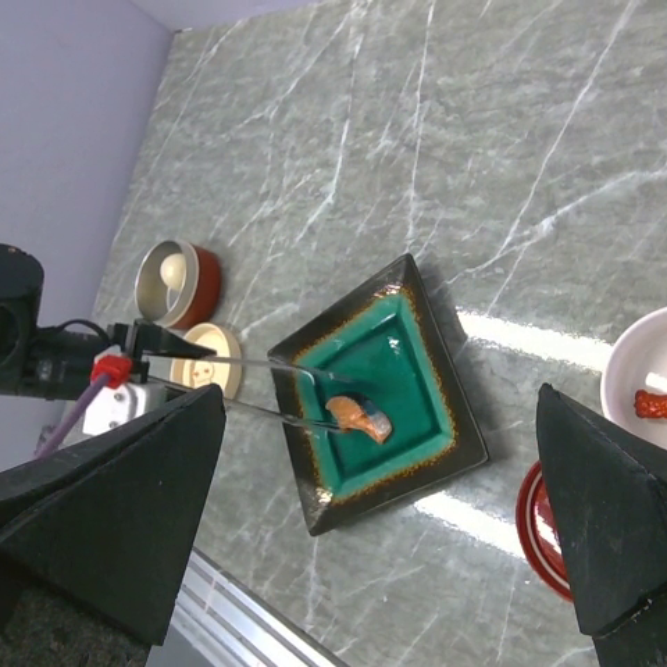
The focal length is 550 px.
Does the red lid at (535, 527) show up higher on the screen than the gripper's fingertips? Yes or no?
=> no
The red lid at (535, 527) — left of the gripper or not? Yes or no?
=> no
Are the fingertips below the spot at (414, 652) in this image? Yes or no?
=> no
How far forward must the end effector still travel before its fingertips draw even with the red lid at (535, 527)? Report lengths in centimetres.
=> 7.2 centimeters
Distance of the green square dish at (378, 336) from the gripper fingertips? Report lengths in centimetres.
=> 38.8 centimeters
